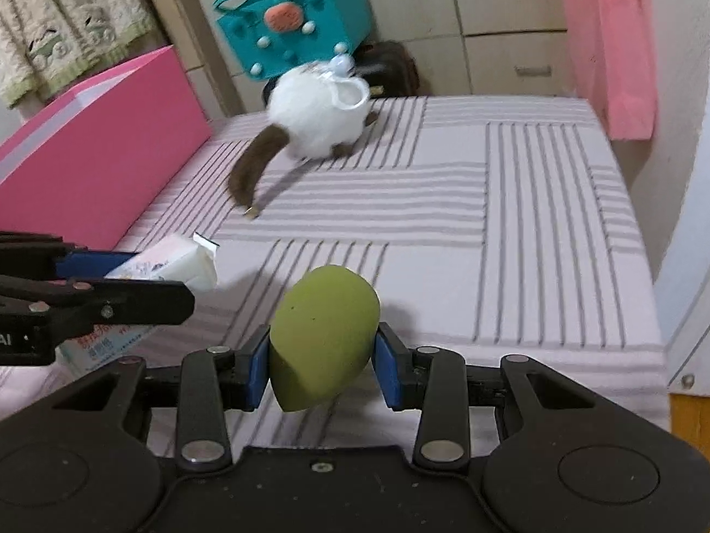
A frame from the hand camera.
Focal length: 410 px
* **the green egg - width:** 3 cm.
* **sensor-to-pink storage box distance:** 28 cm.
